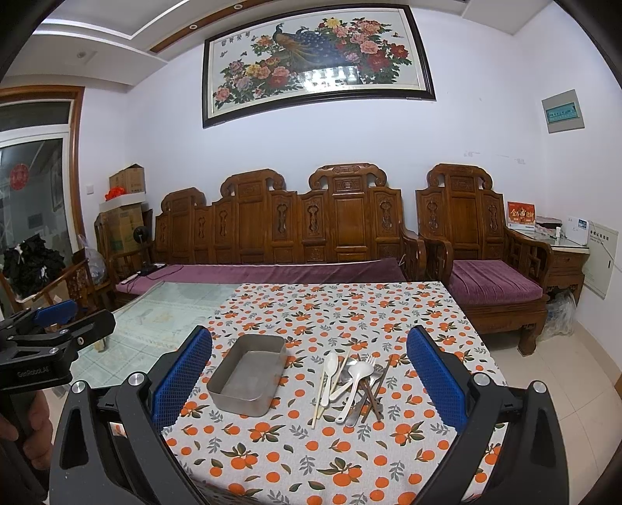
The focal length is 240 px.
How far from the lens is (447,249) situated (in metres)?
0.91

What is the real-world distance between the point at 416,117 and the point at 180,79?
210.6cm

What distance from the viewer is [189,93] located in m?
1.55

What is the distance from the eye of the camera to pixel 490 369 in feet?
1.27

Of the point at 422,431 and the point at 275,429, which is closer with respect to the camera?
the point at 422,431

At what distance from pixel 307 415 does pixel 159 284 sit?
1.07 meters

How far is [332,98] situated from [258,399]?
1735 millimetres

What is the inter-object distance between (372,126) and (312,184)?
1.935 feet

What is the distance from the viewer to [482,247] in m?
1.32

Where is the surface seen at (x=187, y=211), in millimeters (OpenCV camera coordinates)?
(-1033, -436, 1819)

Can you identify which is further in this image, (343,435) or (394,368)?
(394,368)

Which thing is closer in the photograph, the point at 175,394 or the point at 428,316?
the point at 175,394

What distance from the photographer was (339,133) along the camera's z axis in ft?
4.80

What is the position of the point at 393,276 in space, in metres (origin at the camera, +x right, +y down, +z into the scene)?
(0.454, 0.078, 1.246)

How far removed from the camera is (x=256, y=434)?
33.4 cm

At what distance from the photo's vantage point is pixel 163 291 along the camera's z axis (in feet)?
3.33

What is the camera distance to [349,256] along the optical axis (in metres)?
1.54

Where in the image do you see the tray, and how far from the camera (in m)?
(248, 375), 0.489 m
